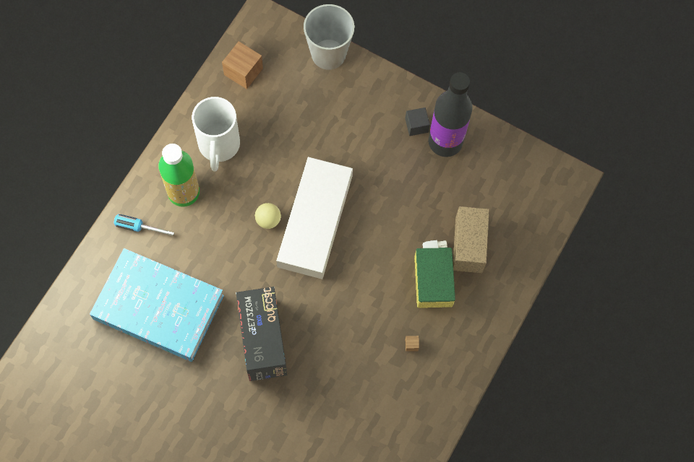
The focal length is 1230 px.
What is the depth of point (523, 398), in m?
2.828
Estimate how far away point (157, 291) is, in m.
1.975
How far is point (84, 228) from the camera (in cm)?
294.4
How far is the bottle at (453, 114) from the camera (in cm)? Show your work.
Real size: about 5.8 cm
Endpoints: (434, 110), (469, 119)
Size in the image = sqrt((469 - 434)^2 + (119 - 110)^2) = 36 px
Distance = focal length * real size / size in the image = 1230 * 5.8 / 36 = 198.2 cm
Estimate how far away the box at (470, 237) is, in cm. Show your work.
Real size: about 10.5 cm
Endpoints: (468, 272), (473, 207)
Size in the image = sqrt((473 - 468)^2 + (272 - 207)^2) = 65 px
Distance = focal length * real size / size in the image = 1230 * 10.5 / 65 = 198.7 cm
